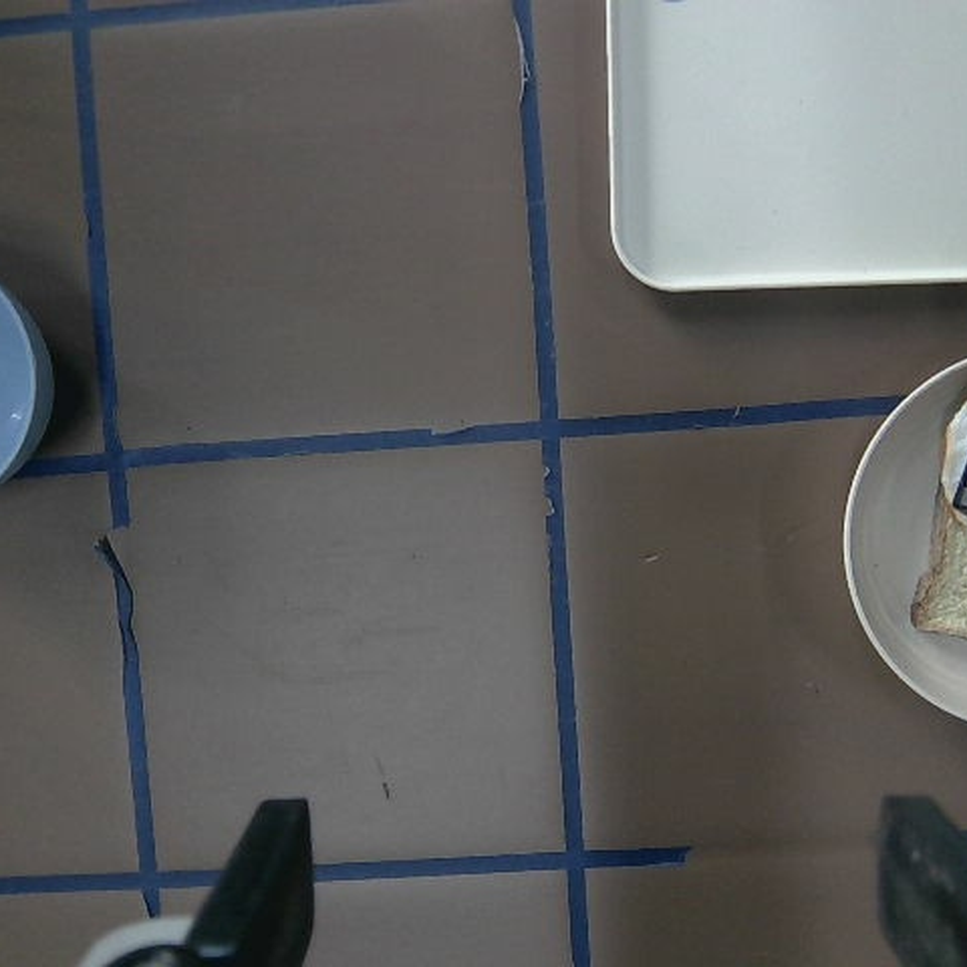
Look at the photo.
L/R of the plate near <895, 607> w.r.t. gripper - right
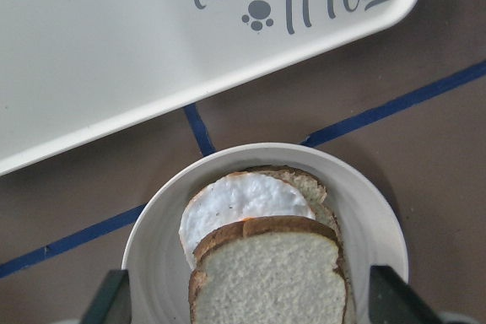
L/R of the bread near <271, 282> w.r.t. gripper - right
